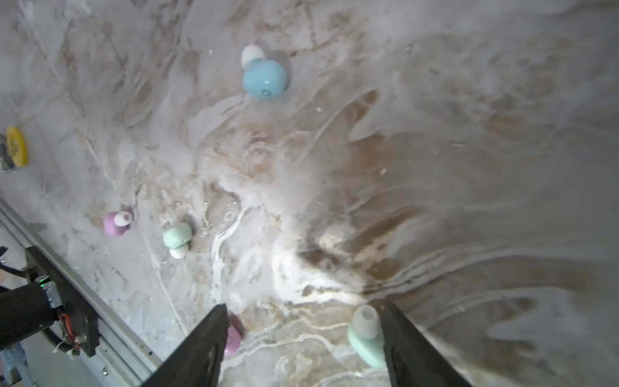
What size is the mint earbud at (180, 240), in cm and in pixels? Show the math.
Actual size ≈ 2.3 cm
Edge pixels: (173, 225), (186, 253)
Size in pixels = √((186 - 173)² + (253 - 225)²) = 31 px
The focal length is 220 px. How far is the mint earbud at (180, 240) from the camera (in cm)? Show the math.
Distance = focal length × actual size / size in pixels = 220 × 2.3 / 31 = 16.3 cm
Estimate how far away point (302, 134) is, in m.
0.109
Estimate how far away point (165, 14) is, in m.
0.136
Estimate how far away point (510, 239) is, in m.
0.079
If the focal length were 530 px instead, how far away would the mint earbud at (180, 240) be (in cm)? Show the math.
Distance = focal length × actual size / size in pixels = 530 × 2.3 / 31 = 39.3 cm
